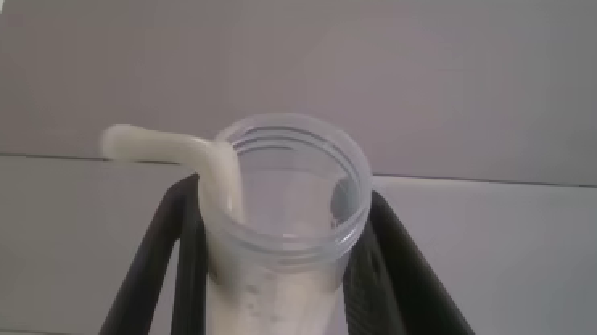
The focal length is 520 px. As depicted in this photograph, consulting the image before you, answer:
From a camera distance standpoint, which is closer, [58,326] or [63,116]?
[58,326]

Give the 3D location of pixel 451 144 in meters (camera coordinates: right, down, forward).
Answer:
(0.315, -0.046, 1.155)

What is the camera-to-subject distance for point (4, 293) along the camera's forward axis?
982 millimetres

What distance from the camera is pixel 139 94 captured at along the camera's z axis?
3.652 ft

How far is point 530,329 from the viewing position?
103.2cm

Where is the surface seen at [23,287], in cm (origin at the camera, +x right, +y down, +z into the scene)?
(-56.4, 24.4, 99.1)

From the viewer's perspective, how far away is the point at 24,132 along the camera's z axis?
1107 mm

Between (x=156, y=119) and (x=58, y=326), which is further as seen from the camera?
(x=156, y=119)

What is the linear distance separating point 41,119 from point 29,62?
0.410ft

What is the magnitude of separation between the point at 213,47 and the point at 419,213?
550 mm

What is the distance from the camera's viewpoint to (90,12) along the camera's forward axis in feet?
3.574

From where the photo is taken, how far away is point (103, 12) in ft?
3.580

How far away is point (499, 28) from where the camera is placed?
44.70 inches

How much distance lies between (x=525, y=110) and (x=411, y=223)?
32.8 centimetres

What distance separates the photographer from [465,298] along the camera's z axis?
1048 millimetres

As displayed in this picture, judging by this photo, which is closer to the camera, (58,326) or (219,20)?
(58,326)

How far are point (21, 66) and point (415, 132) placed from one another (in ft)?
2.813

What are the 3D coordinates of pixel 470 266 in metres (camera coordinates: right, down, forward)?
(0.339, 0.199, 1.078)

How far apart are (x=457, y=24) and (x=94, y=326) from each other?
3.109 feet

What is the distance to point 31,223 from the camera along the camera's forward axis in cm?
105.4

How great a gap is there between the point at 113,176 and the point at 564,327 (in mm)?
958
